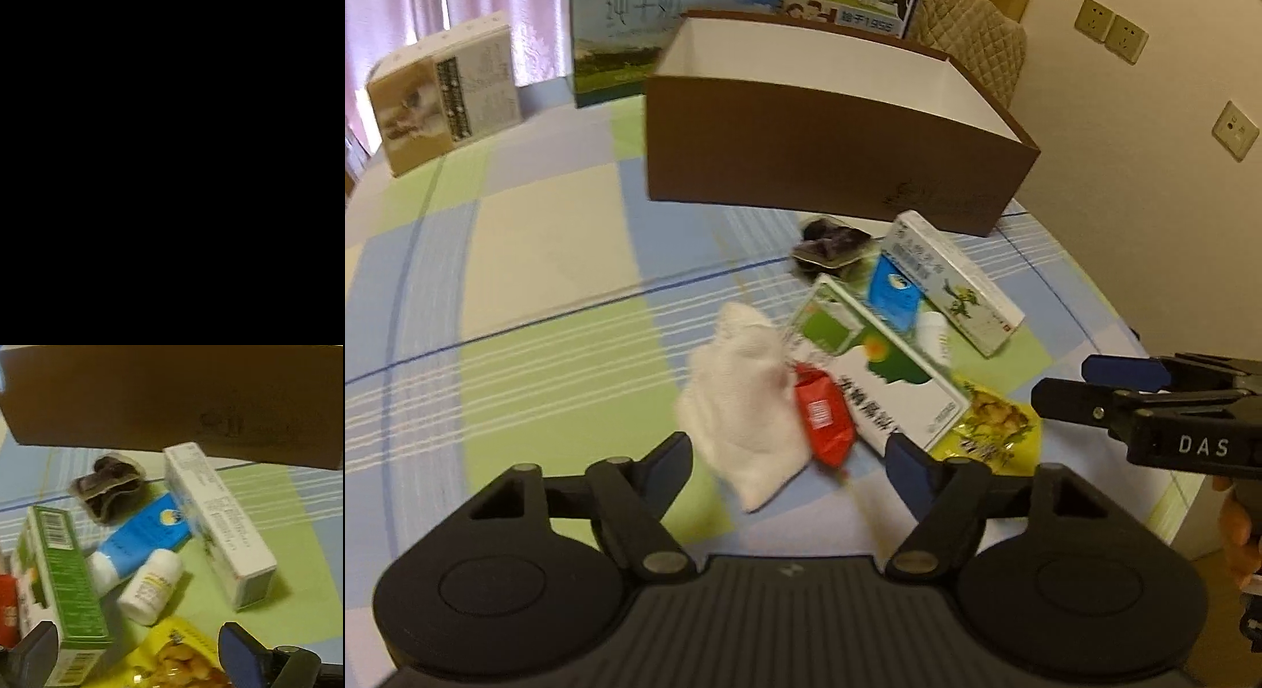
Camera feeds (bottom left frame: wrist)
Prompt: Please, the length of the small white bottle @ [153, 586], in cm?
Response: roughly 5.4 cm

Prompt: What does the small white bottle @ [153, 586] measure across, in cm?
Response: roughly 2.9 cm

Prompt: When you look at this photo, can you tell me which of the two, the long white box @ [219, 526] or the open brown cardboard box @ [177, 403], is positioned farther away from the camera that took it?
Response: the open brown cardboard box

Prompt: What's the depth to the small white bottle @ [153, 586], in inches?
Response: roughly 10.2 in

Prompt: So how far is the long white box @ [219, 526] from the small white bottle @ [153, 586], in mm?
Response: roughly 57 mm

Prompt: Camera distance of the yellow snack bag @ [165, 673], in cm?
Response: roughly 22.5 cm

